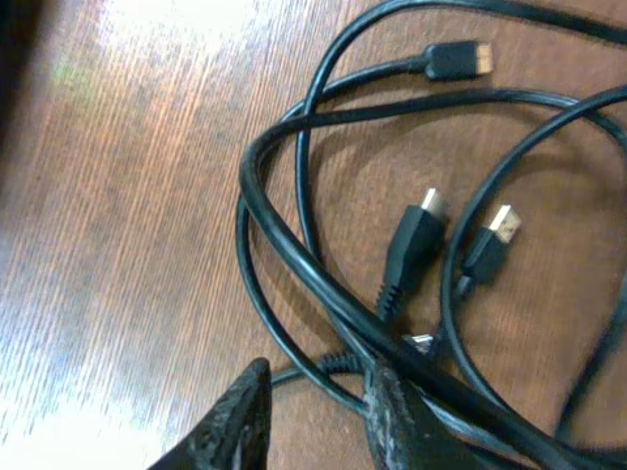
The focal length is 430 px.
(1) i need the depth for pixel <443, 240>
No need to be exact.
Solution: 18 centimeters.
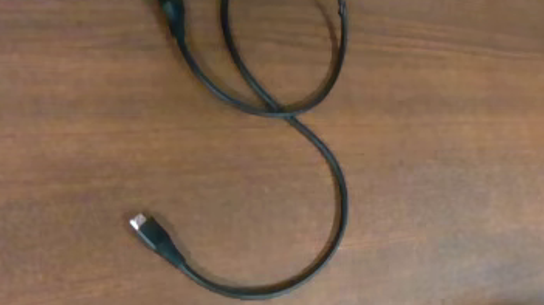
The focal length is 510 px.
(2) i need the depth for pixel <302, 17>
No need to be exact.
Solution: 45 centimeters.
